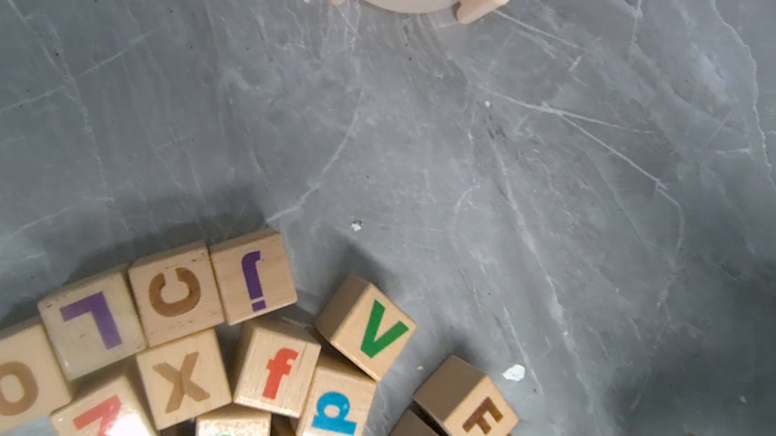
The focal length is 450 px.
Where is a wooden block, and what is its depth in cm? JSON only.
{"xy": [362, 322], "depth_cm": 19.1}
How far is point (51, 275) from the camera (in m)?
0.186
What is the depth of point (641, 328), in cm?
27.0
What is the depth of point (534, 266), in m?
0.248
